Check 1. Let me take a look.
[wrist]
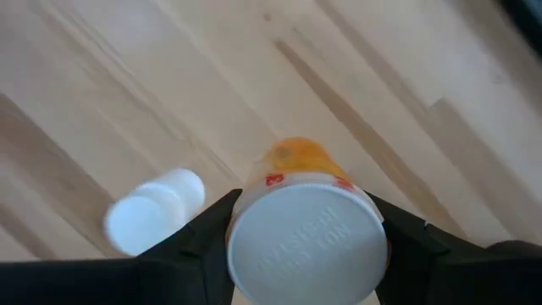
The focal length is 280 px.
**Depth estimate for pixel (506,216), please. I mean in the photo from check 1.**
221 mm

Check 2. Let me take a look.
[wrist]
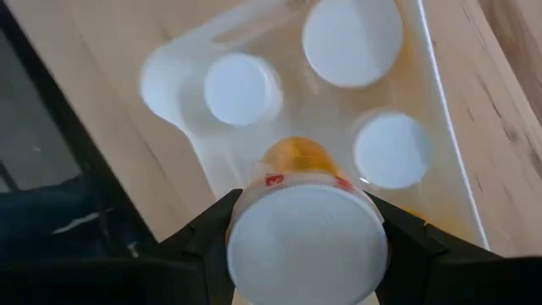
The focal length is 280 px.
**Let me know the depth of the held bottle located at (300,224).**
70 mm

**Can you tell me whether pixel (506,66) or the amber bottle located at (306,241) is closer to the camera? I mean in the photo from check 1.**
the amber bottle located at (306,241)

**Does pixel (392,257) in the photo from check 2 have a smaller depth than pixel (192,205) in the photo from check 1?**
yep

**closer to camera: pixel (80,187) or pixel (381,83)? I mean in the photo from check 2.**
pixel (381,83)

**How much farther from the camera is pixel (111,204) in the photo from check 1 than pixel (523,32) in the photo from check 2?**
59 mm

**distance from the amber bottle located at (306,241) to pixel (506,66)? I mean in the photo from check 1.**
231 mm

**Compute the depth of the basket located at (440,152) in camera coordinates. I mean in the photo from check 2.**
189 mm

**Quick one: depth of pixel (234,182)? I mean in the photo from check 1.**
220 mm

